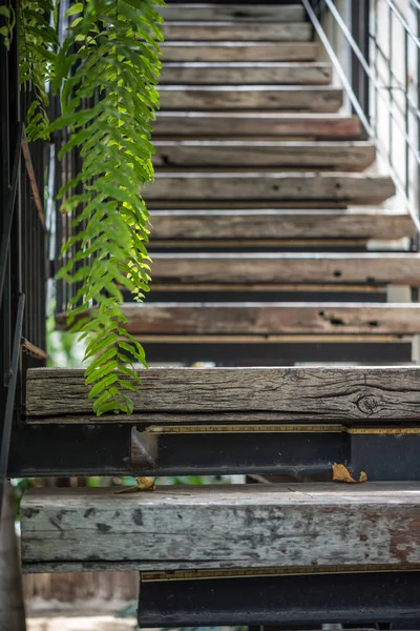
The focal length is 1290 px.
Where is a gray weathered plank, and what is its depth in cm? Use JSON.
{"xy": [280, 223], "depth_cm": 416.4}
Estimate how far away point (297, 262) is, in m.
3.971
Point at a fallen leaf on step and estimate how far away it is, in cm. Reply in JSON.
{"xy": [141, 486], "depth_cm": 255.3}
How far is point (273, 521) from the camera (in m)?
2.444
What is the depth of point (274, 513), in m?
2.446
